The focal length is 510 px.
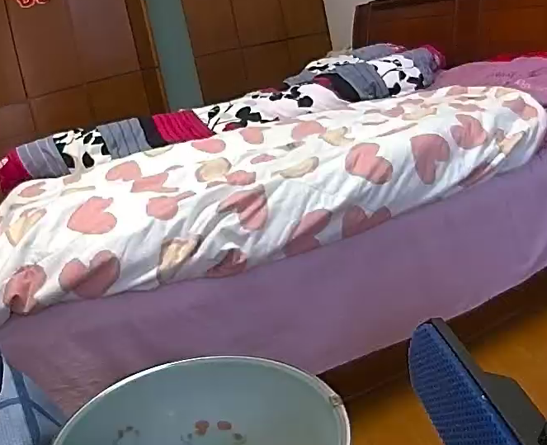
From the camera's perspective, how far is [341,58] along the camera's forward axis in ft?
7.62

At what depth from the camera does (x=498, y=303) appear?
1.29 meters

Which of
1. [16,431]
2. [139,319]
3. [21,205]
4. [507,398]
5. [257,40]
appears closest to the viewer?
[507,398]

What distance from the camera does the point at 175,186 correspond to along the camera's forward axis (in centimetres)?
106.3

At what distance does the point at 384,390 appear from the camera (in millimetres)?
1177

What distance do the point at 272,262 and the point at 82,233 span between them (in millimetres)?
360

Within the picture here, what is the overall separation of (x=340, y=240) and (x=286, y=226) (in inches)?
4.80

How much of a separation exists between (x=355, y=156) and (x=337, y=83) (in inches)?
39.26

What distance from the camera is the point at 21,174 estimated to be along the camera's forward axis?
163.9 cm

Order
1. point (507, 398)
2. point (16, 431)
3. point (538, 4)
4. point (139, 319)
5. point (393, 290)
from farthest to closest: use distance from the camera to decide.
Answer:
point (538, 4) > point (393, 290) > point (139, 319) > point (16, 431) > point (507, 398)

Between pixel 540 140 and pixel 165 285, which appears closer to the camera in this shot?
pixel 165 285

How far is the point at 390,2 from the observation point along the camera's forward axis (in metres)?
2.67

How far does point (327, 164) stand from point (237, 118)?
0.87 meters

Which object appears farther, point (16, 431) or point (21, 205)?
point (21, 205)

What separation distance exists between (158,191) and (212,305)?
0.27 m

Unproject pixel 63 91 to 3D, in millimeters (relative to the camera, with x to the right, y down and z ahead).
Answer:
(-1395, -878, 3137)

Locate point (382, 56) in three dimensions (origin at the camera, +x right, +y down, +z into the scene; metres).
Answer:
(0.492, -0.713, 2.122)

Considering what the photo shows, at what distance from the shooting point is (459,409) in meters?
0.10

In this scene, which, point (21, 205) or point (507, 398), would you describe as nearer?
point (507, 398)

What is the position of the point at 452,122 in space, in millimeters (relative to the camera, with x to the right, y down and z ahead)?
(438, -232, 1166)

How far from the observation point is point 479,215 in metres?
1.14

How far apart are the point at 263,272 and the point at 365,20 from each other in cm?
242.7

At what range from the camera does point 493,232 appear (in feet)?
3.84
